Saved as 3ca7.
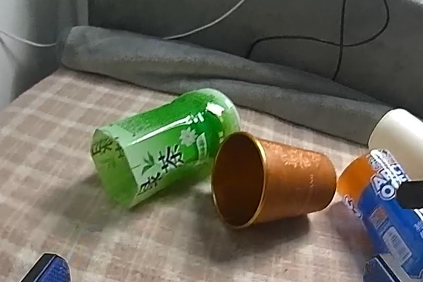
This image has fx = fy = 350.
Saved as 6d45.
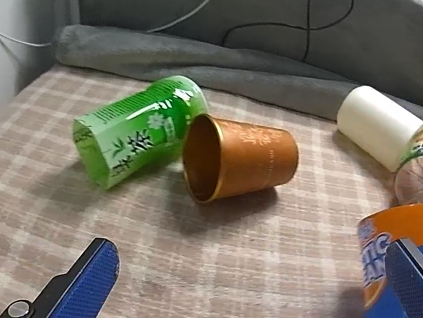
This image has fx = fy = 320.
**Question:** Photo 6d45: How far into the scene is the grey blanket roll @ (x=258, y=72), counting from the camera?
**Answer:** Roughly 397 mm from the viewpoint.

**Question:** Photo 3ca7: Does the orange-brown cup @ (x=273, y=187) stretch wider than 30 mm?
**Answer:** yep

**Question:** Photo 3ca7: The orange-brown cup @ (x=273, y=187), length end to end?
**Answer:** It's 98 mm long.

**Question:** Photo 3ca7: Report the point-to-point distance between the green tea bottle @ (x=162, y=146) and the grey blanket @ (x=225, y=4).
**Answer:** The distance is about 231 mm.

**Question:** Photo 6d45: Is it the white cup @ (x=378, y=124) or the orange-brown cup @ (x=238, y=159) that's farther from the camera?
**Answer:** The white cup is further.

